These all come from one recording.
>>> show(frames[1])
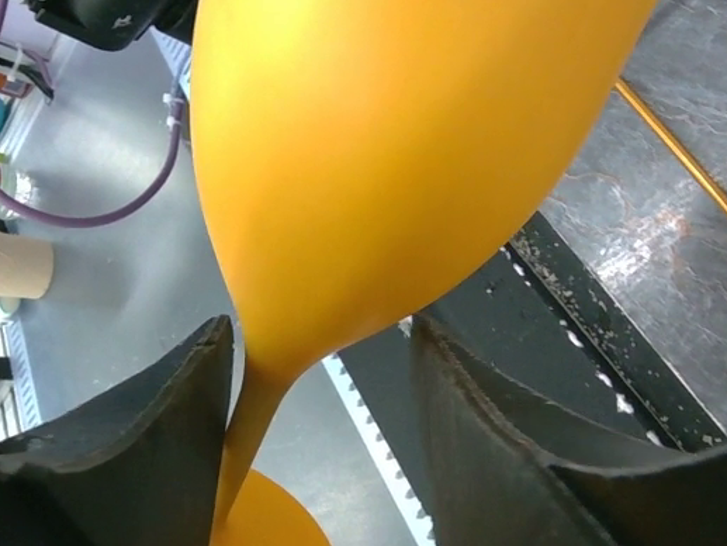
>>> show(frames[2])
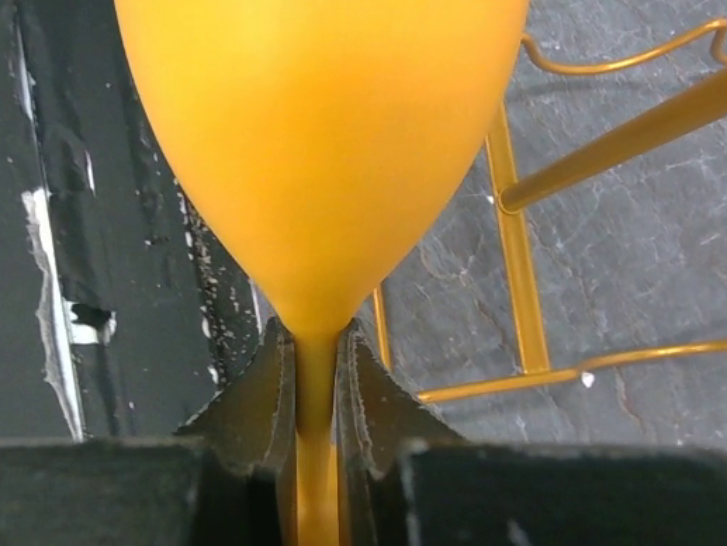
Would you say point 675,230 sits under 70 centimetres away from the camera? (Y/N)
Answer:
Y
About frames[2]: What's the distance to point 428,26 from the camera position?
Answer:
Approximately 9.0 centimetres
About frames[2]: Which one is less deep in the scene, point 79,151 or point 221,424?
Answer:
Point 221,424
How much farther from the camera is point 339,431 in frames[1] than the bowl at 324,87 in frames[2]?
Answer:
25.9 centimetres
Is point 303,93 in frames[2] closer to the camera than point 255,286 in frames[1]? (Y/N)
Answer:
Y
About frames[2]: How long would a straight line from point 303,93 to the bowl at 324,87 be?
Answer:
Approximately 0.3 centimetres
